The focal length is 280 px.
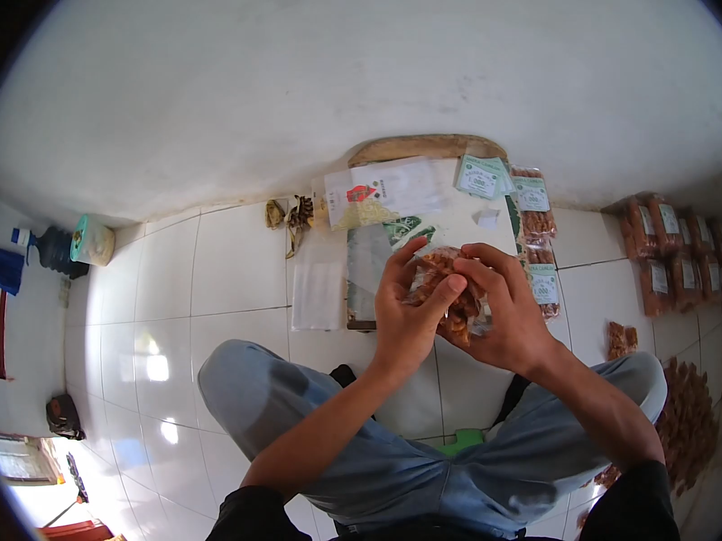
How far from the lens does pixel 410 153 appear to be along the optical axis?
2.004ft

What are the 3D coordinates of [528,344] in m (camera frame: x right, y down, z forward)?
(0.161, 0.071, 0.226)

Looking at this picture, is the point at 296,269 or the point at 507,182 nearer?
the point at 507,182

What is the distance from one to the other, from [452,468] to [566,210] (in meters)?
0.844

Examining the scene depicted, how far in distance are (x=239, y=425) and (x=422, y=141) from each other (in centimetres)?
64.4

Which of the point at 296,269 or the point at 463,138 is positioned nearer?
the point at 463,138

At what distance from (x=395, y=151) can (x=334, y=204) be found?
192 mm

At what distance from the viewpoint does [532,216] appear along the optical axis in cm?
58.1

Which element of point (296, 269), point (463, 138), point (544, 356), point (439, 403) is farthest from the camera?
point (296, 269)

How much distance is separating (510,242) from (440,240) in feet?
0.518

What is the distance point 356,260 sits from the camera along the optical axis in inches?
23.30

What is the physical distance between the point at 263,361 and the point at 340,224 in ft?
1.171

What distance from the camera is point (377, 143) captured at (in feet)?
1.957

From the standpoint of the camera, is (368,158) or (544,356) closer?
(544,356)

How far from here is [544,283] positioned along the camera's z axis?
0.557 m

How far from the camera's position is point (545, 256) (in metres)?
0.589

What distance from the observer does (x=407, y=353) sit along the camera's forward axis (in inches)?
10.04

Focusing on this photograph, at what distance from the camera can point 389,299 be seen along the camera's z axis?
27.8cm

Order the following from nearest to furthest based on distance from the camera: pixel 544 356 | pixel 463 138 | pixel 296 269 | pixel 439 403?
pixel 544 356
pixel 463 138
pixel 439 403
pixel 296 269

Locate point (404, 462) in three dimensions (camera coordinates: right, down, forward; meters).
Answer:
(0.066, 0.313, 0.368)

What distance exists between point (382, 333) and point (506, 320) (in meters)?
0.123

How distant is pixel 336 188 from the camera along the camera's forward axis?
24.69 inches

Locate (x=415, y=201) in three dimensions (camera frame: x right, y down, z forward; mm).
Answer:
(120, -155, 594)
